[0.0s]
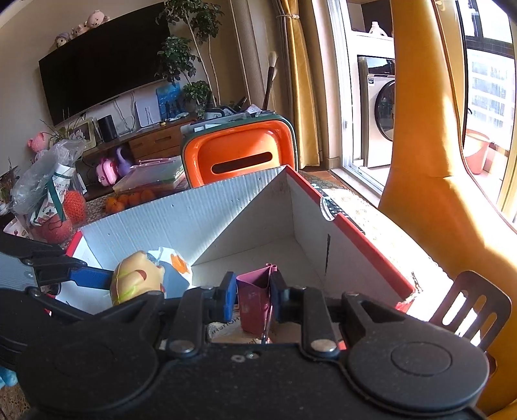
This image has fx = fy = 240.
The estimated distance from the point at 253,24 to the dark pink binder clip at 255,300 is 165 centimetres.
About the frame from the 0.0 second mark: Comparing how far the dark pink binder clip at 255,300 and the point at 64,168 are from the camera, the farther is the point at 64,168.
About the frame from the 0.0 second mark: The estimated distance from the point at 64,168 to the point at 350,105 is 152 centimetres.
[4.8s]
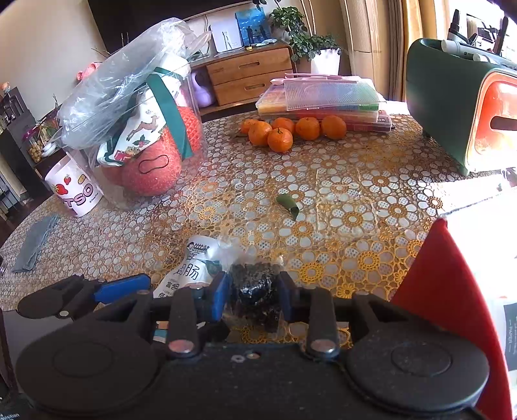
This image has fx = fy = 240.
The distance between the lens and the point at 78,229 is 32 centimetres.
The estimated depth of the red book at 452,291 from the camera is 6 centimetres.
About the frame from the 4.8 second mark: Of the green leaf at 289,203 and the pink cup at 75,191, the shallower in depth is the green leaf.
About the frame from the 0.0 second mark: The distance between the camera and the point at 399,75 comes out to 36 centimetres.
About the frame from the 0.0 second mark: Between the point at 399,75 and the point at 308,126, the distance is 113 centimetres.
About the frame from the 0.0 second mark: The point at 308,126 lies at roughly 145 centimetres from the camera.
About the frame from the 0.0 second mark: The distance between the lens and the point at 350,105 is 133 centimetres.
